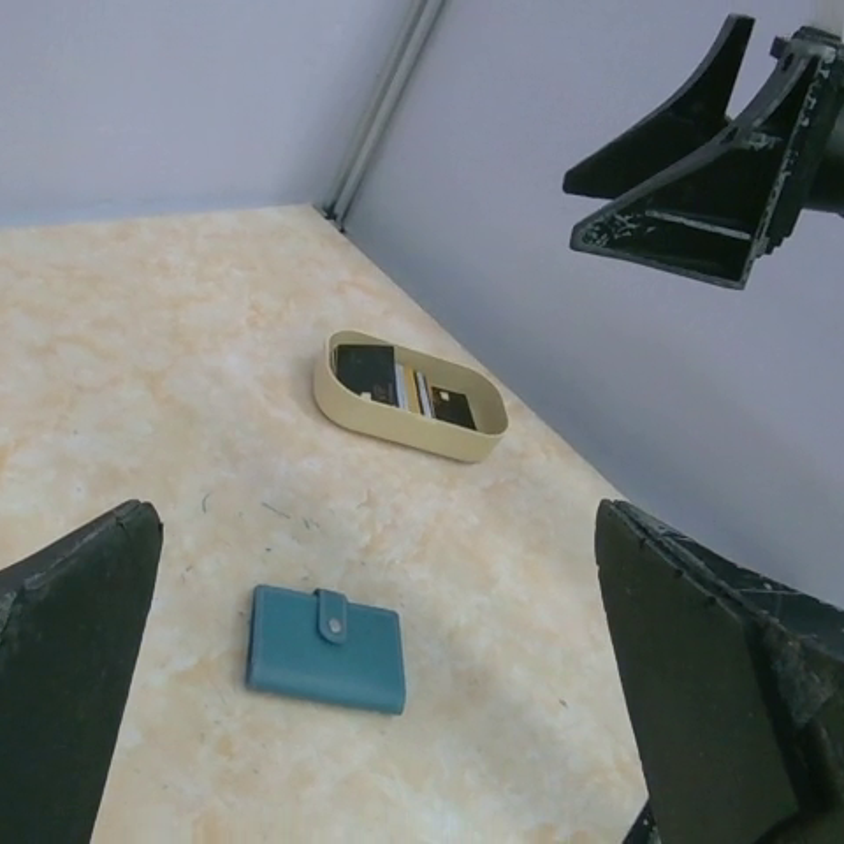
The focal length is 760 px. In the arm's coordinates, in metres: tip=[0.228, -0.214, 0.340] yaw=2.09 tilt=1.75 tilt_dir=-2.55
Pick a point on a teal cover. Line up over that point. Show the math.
Teal cover: at (322, 640)
Spot straight below the gripper: below the picture
Gap right in the picture ≈ 0.087 m
Gap up in the picture ≈ 0.192 m
Picture right, in the arm's axes = (cos(yaw), sin(yaw)) = (cos(2.09), sin(2.09)) = (-0.496, 0.868)
Picture up, in the arm's axes = (-sin(yaw), cos(yaw)) = (-0.868, -0.496)
Move = gap right * picture right + gap up * picture up = 0.087 * (-0.496, 0.868) + 0.192 * (-0.868, -0.496) = (-0.210, -0.020) m
New position = tip + move = (0.228, -0.214) + (-0.210, -0.020) = (0.018, -0.234) m
Length of the move = sqrt((-0.210)^2 + (-0.020)^2) = 0.211 m
Lined up already (within 0.02 m)? 0.211 >= 0.02, so no
